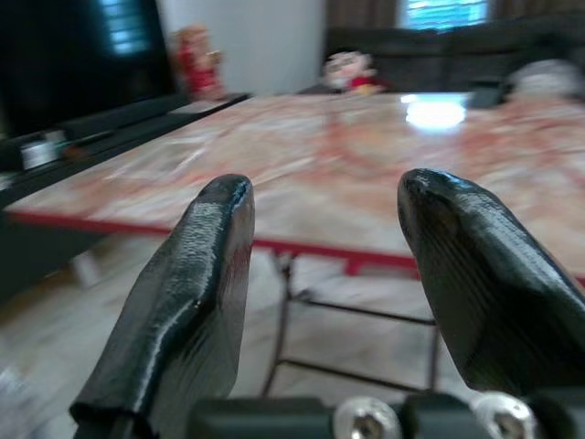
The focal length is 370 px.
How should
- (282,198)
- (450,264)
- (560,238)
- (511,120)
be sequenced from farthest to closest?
(511,120) → (282,198) → (560,238) → (450,264)

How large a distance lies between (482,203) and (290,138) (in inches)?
26.30

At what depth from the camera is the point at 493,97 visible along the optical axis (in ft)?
2.79

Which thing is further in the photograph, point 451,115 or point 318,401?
point 451,115

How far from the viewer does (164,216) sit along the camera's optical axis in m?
0.44

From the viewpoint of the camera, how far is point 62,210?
1.568 feet

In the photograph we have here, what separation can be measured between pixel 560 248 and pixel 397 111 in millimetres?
625

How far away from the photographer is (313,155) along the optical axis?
600mm

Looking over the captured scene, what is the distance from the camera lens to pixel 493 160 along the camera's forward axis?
1.737 feet

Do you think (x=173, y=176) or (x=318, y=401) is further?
(x=173, y=176)

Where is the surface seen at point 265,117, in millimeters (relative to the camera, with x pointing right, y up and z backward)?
(-55, 238, -908)

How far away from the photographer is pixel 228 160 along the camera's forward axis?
0.61m

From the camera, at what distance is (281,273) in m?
0.94

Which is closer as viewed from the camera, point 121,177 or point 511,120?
point 121,177

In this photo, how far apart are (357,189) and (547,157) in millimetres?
298

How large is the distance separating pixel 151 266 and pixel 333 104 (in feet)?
3.27

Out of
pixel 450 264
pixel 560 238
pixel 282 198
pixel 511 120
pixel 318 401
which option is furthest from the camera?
pixel 511 120

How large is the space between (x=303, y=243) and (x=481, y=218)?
30.4 centimetres

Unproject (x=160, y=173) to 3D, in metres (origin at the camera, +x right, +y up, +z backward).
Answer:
(-0.197, 0.065, -0.575)

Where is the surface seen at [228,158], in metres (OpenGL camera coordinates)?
(-0.098, 0.093, -0.617)

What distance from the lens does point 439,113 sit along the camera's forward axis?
83.4 centimetres

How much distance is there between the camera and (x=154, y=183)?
54.0cm
